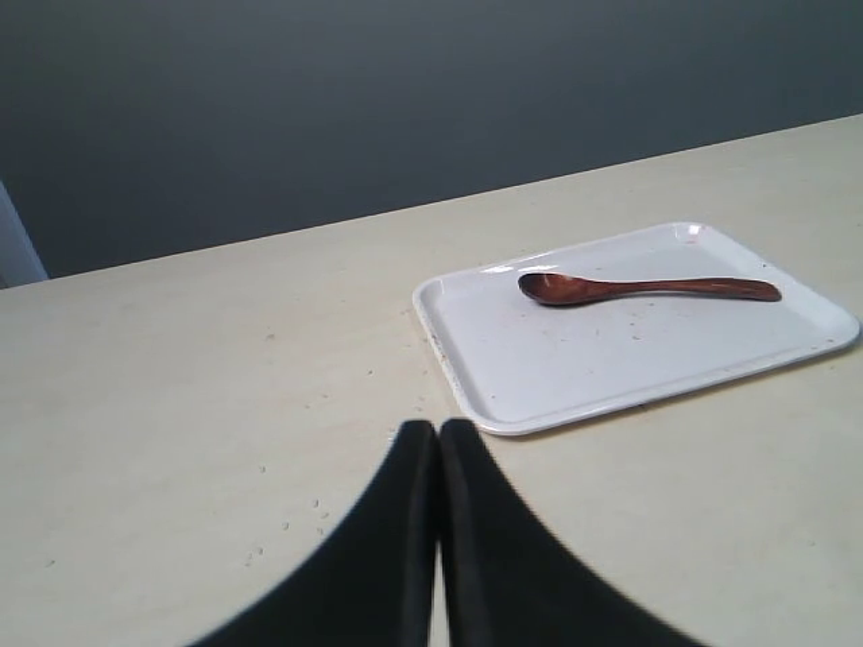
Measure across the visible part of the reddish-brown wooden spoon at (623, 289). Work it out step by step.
Physical size: about 18.4 cm
Edges: (521, 289), (777, 289)
Size in pixels = 777 - 521 = 256 px
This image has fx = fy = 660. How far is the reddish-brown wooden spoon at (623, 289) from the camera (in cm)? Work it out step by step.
Distance = focal length * physical size / size in pixels = 660 * 18.4 / 256 = 47.4 cm
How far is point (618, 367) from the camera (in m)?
0.437
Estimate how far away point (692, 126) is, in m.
0.994
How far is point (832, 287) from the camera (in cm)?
49.2
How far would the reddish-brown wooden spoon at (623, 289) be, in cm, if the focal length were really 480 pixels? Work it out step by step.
Distance = focal length * physical size / size in pixels = 480 * 18.4 / 256 = 34.5 cm
